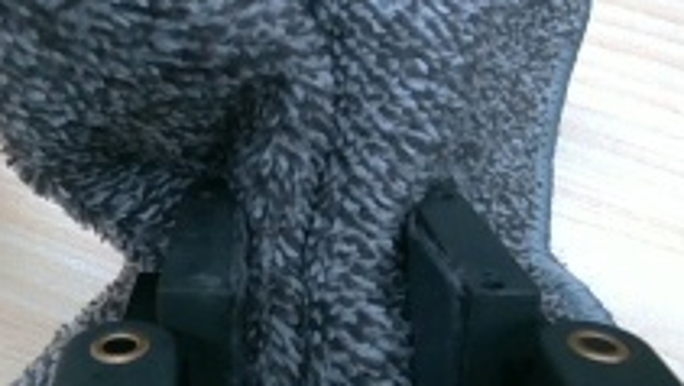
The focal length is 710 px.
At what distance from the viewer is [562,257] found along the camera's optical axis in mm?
201

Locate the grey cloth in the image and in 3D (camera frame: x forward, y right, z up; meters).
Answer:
(267,27), at (0.078, -0.008, 0.018)

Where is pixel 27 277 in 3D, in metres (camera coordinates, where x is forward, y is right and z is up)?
(0.172, -0.081, -0.022)

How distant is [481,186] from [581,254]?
10.0cm

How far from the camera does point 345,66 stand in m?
0.089

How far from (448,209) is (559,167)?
0.432ft

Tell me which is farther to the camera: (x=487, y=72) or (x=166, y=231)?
(x=487, y=72)

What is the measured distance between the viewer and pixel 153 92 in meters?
0.076

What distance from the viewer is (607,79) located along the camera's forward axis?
0.749ft

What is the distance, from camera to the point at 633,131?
0.729 feet

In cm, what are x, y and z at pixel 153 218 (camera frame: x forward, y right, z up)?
(8.8, -2.4, -0.3)

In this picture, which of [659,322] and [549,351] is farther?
[659,322]

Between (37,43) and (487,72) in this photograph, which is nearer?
(37,43)

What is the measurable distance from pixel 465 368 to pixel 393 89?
3.5 cm

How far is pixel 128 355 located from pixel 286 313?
0.024m

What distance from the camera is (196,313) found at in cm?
7.0

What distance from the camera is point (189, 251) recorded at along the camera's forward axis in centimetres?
7.6

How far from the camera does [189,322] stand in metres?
0.070
